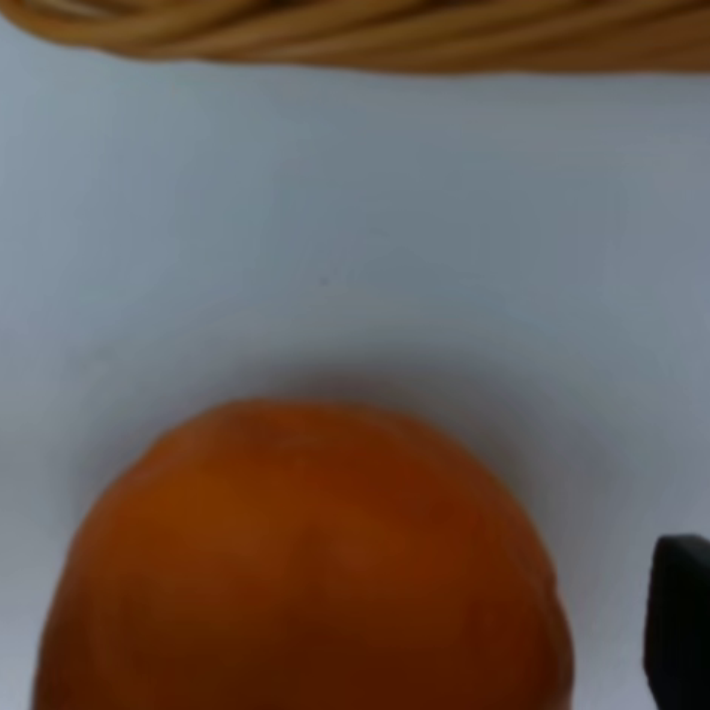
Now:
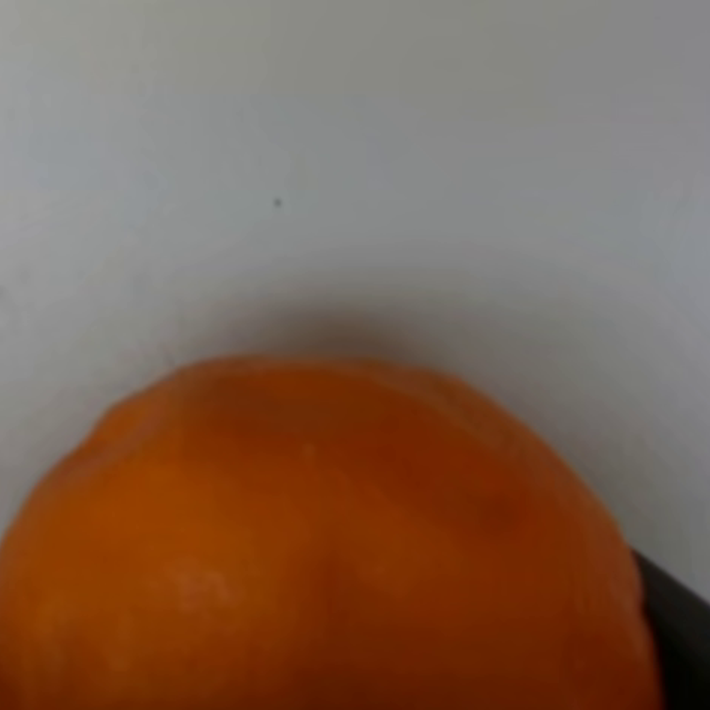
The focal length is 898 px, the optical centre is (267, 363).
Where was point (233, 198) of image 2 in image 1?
[289, 283]
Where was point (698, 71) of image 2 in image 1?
[658, 190]
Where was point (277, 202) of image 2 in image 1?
[323, 287]
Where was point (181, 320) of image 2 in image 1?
[245, 379]
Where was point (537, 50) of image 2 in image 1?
[528, 173]
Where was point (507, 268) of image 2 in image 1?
[505, 342]
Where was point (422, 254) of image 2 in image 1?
[437, 330]
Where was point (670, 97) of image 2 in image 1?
[635, 210]
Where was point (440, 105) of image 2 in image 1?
[452, 214]
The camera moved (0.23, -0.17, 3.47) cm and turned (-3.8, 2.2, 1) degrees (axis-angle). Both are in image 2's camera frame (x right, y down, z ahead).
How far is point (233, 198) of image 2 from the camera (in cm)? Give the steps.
Match in image 1: (289, 283)
Lens distortion: small
Corrected for the turn = (289, 283) rotated by (3.8, -2.2, -1) degrees = (253, 222)
Shift in y = 222 - 198 = 24 px
Pixels from centre = 222 - 363 = -141 px
Depth = (focal length * move down - pixels from centre * move ahead) / shift = (898 * (-0.17) - (-141) * 3.47) / 24 = (-152.66 - (-489.27)) / 24 = 336.61 / 24 = 14.0 cm
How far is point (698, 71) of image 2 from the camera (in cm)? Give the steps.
Match in image 1: (658, 190)
Lens distortion: small
Corrected for the turn = (658, 190) rotated by (3.8, -2.2, -1) degrees = (620, 124)
Shift in x = 620 - 698 = -78 px
Pixels from centre = 620 - 267 = 353 px
Depth = (focal length * move right - pixels from centre * move ahead) / shift = (898 * 0.23 - 353 * 3.47) / (-78) = (206.54 - 1224.91) / (-78) = -1018.37 / (-78) = 13.1 cm
